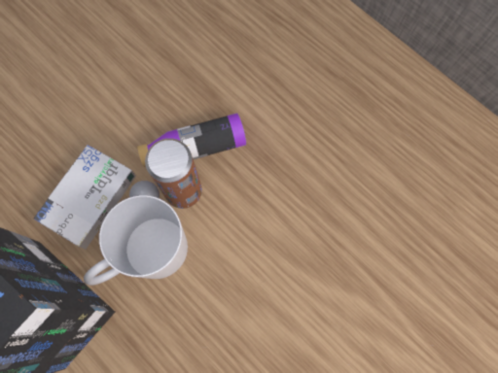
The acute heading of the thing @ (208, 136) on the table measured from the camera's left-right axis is 17°.
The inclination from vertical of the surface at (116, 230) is 3°.
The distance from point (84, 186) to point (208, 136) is 0.181 metres.
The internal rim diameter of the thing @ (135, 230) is 0.091 metres.
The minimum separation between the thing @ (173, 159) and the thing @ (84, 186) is 0.045 metres.
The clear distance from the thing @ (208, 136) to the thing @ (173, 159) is 0.008 metres.
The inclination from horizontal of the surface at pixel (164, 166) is 0°.
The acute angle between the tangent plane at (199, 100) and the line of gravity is 90°.
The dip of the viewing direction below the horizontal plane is 74°.
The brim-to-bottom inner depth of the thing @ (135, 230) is 0.097 metres.
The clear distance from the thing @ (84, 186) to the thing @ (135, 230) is 0.039 metres.
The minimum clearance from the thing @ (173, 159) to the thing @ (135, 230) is 0.014 metres.
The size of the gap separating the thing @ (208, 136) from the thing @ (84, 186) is 0.016 metres.
